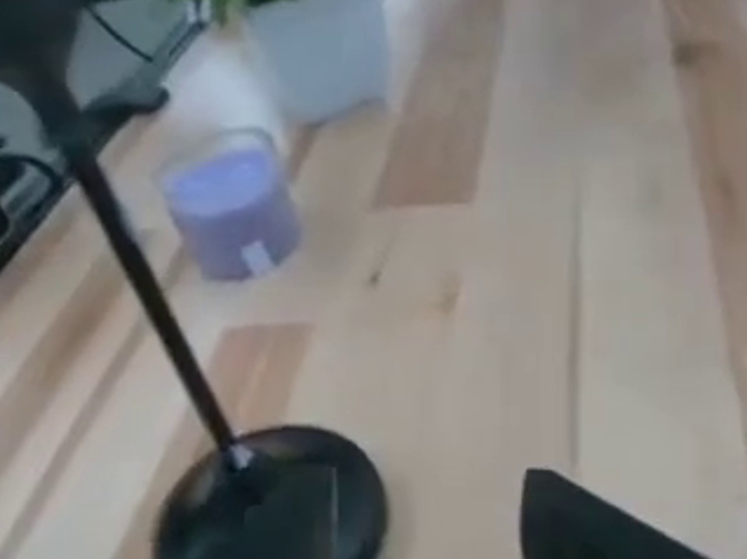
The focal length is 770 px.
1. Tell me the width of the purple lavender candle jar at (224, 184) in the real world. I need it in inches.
Approximately 1.9 inches.
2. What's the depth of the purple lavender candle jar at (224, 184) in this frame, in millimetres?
The camera is 315 millimetres from the purple lavender candle jar at (224, 184).
